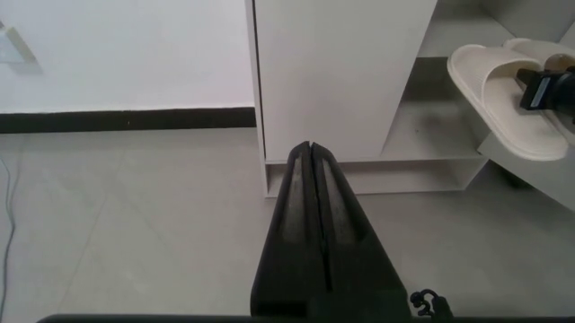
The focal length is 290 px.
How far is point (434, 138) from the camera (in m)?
0.65
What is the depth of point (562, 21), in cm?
43.5
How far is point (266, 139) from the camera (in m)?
0.54
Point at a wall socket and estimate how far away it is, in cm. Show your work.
Location: (14, 50)
Edge pixels: (17, 32), (17, 62)
Apparent span = 62 − 32 = 30 px
True span ≈ 6.3 cm
Depth = focal length × true span ÷ apparent span = 290 × 6.3 ÷ 30 = 60.9 cm
